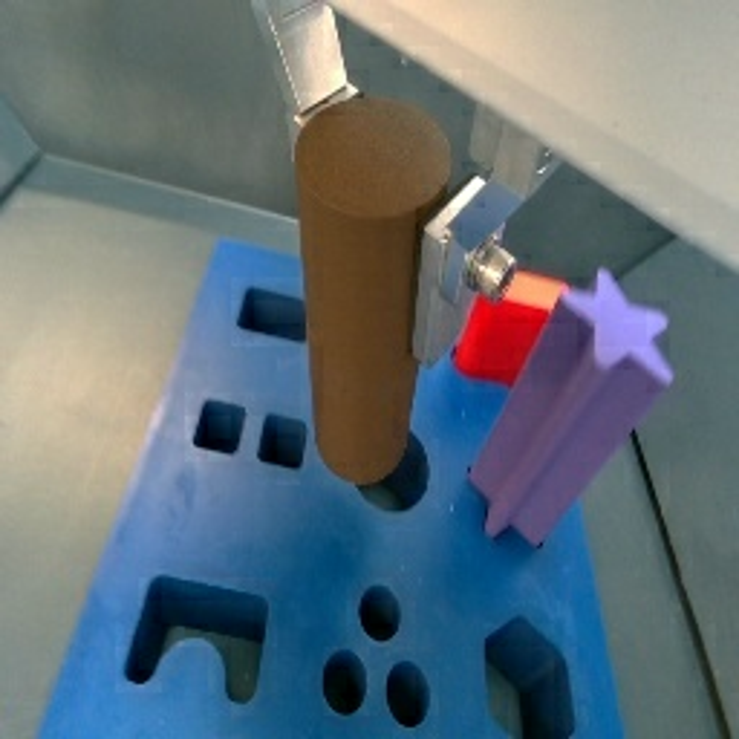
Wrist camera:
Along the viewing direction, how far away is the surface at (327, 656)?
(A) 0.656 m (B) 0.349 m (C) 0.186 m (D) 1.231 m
(C) 0.186 m
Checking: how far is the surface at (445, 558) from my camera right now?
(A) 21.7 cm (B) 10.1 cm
(A) 21.7 cm
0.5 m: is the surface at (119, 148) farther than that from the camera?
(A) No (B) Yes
(A) No
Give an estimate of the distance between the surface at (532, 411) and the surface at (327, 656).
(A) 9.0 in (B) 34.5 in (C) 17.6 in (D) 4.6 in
(D) 4.6 in
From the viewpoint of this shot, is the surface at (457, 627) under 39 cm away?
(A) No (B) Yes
(B) Yes
